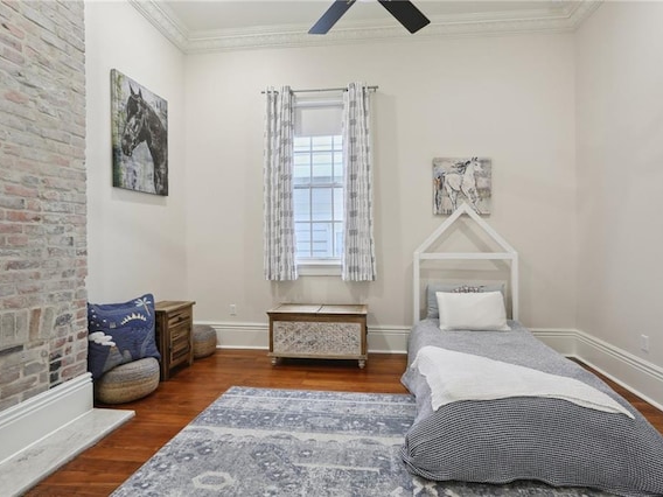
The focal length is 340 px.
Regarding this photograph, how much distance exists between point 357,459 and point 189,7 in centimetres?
423

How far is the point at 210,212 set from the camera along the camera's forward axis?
398 cm

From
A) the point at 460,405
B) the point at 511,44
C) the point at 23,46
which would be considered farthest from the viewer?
the point at 511,44

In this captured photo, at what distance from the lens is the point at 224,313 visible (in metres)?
3.97

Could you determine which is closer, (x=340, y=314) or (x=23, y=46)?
(x=23, y=46)

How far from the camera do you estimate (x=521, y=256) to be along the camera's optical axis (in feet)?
11.5

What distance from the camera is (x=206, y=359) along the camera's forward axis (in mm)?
3568

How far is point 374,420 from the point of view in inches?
87.9

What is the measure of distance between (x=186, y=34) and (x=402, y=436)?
4.46 metres

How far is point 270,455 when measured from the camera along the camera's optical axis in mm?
1901

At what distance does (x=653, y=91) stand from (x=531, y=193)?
4.12ft

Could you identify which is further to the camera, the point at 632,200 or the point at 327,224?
the point at 327,224

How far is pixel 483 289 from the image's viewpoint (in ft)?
10.8

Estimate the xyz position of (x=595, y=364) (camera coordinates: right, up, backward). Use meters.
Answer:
(2.48, -1.09, -3.05)

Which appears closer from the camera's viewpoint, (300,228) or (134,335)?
(134,335)

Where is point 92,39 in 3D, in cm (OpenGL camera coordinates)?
(-187, 165, -274)

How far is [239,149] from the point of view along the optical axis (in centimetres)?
393

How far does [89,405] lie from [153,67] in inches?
121

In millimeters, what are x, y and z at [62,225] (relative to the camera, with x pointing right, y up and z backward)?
(-1747, 149, -2285)

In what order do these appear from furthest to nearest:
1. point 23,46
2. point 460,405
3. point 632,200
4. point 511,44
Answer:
point 511,44
point 632,200
point 23,46
point 460,405

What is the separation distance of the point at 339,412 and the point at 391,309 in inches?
60.1

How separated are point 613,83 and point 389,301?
2.82 m

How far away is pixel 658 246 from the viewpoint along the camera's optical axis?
2.32 m
